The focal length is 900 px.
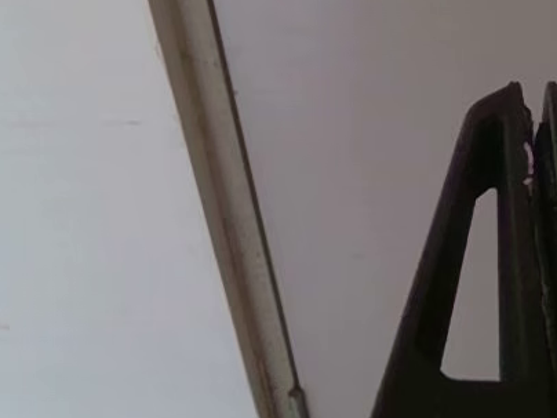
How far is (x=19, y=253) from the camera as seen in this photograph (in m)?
0.83

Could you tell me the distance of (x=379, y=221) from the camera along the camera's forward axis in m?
0.77

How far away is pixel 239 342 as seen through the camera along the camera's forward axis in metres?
0.84

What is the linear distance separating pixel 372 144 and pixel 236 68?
4.79 inches

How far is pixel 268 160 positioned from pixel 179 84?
100 mm

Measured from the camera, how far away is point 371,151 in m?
0.72

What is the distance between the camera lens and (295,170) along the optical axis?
29.56 inches

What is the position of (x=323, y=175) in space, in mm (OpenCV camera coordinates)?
(39, -28, 747)

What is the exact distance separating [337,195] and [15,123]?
0.834 ft

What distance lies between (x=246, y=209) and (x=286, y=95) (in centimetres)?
12.3

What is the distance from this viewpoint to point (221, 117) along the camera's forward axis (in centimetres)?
73.4

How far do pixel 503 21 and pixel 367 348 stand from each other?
0.36 m

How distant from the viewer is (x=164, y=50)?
673 mm

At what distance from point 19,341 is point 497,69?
1.701 feet

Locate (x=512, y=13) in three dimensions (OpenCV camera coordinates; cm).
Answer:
(16.7, -14.1, 62.0)

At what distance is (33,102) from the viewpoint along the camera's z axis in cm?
72.3

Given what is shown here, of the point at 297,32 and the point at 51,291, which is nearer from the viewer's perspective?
the point at 297,32

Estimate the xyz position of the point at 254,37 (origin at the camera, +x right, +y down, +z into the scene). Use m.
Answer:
(-0.016, -0.129, 0.682)

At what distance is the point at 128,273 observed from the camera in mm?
815

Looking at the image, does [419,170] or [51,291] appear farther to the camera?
[51,291]
